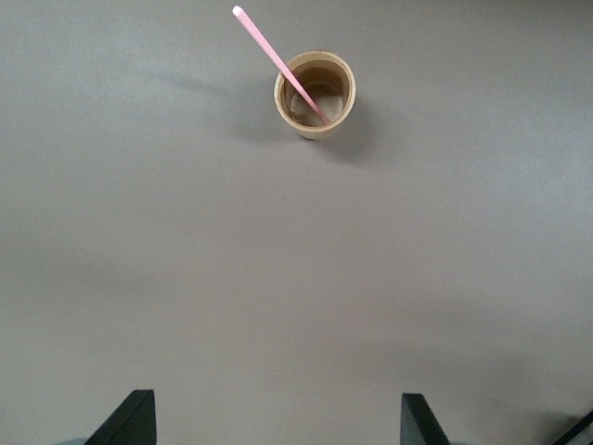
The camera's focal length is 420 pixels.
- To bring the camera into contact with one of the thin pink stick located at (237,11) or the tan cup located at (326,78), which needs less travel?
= the thin pink stick
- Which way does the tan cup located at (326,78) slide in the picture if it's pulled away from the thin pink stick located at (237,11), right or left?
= right
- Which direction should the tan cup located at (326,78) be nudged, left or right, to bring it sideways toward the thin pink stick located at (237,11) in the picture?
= left
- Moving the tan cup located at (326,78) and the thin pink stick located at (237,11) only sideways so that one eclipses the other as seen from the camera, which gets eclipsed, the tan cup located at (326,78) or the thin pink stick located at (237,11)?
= the tan cup
